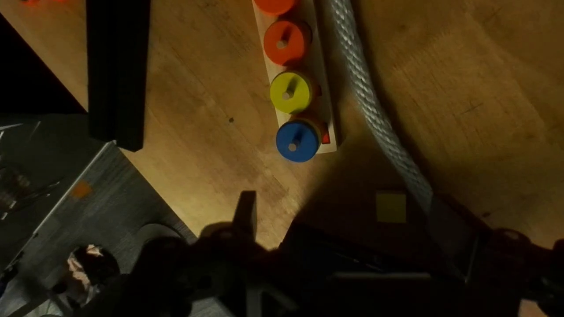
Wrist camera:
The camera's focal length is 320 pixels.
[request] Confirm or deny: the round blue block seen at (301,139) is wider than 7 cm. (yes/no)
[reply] No.
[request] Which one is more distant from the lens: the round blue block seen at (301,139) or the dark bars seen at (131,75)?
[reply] The dark bars.
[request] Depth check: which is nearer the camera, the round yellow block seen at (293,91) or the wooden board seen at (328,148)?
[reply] The round yellow block.
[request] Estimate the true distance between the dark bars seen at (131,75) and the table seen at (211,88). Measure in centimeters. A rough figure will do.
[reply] 9 cm.
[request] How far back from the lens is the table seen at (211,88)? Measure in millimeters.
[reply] 335 mm.
